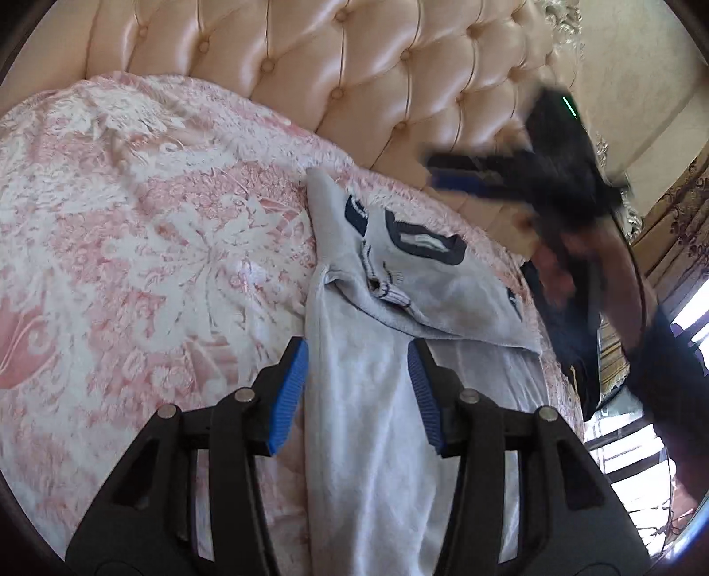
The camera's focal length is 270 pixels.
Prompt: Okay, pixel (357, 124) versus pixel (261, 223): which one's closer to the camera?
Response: pixel (261, 223)

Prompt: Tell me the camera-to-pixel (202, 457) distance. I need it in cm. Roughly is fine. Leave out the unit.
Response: 8

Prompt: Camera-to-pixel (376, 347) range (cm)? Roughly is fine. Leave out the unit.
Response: 18

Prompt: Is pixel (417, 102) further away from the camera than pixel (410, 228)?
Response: yes

